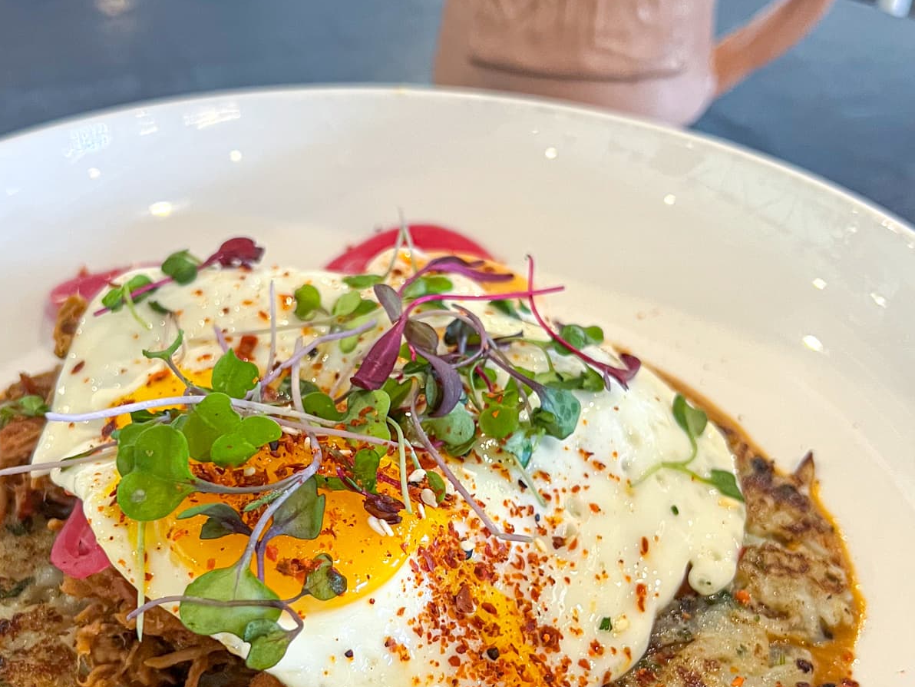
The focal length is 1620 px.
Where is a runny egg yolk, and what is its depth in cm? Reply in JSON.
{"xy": [284, 552], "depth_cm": 29.8}
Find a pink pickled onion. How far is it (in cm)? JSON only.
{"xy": [419, 240], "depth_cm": 40.4}
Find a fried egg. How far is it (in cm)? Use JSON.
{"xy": [439, 559], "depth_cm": 30.7}
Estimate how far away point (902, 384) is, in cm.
35.1
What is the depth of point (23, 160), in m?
0.395
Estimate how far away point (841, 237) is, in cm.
37.6
